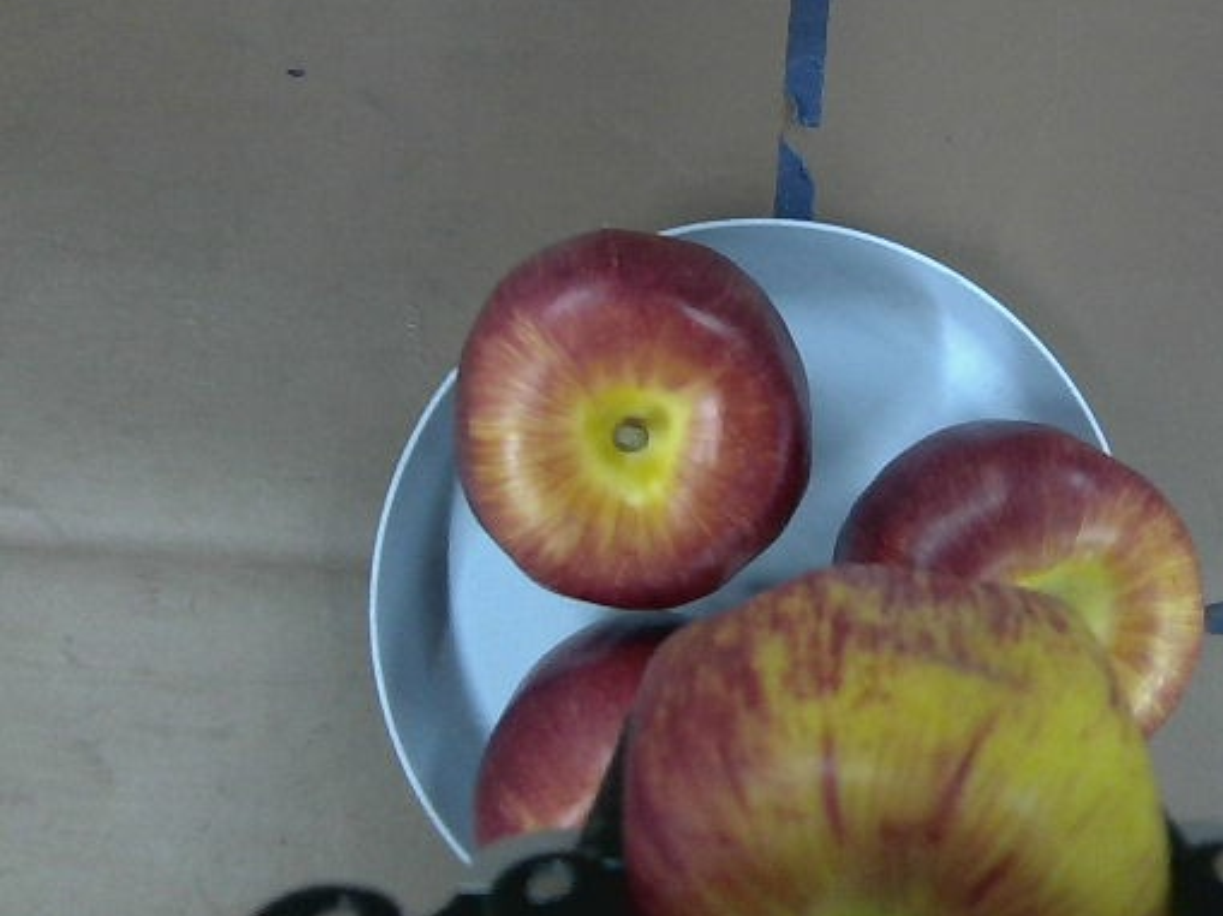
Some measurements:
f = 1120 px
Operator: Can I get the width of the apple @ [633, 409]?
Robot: 6.7 cm
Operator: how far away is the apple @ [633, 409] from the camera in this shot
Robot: 20.9 cm
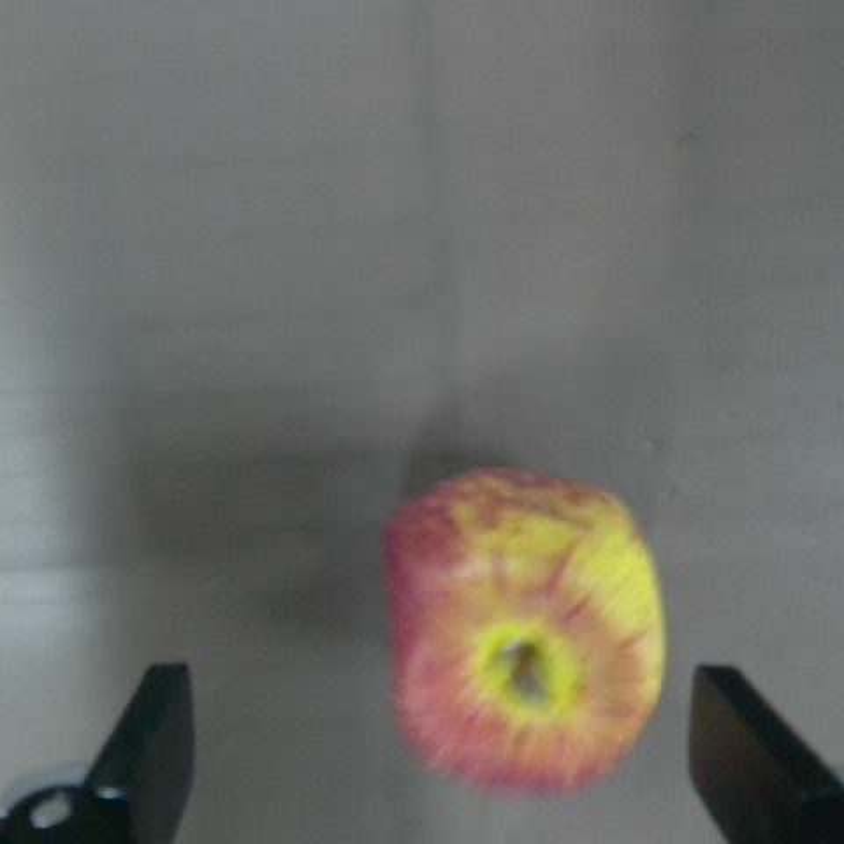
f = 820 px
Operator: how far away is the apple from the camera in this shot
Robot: 12.8 cm
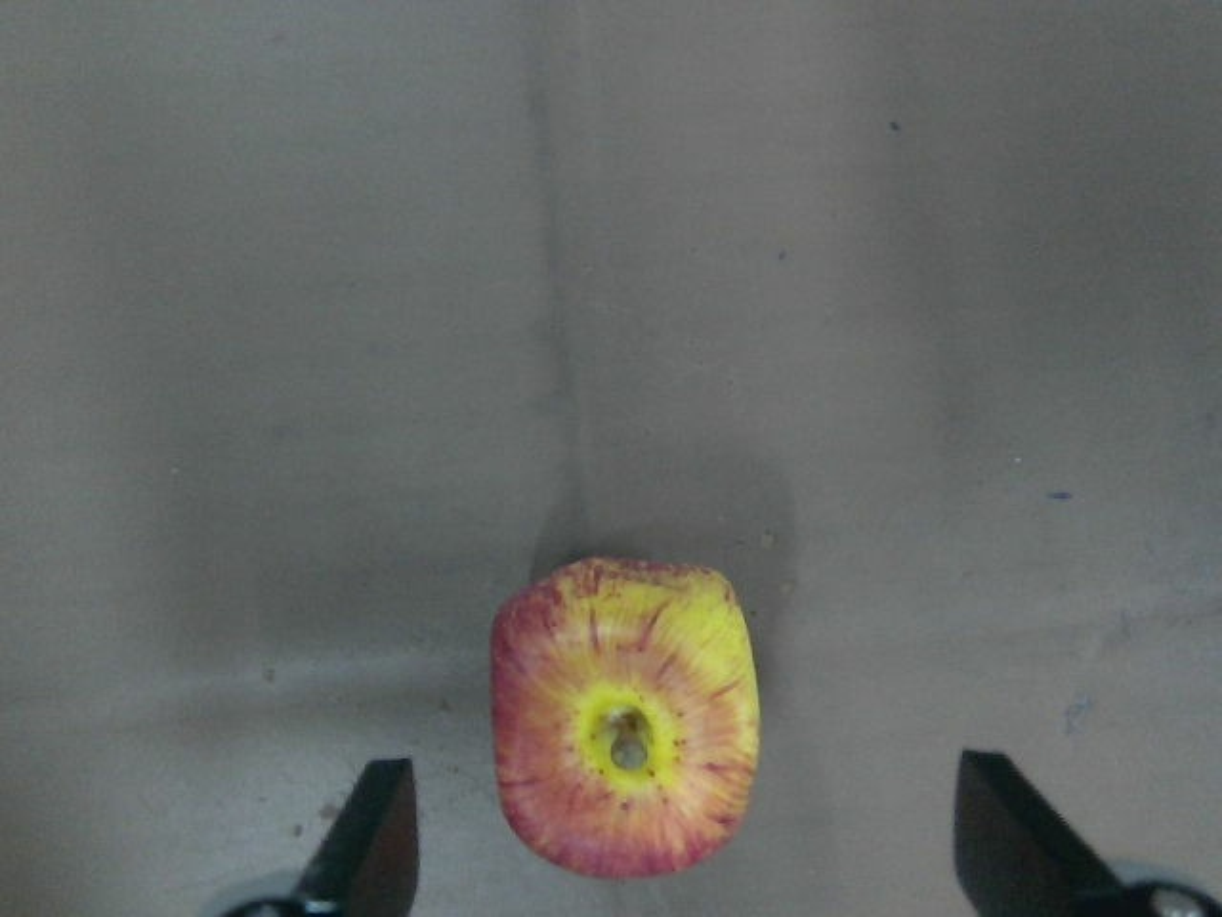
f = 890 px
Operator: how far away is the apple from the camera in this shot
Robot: 17.8 cm
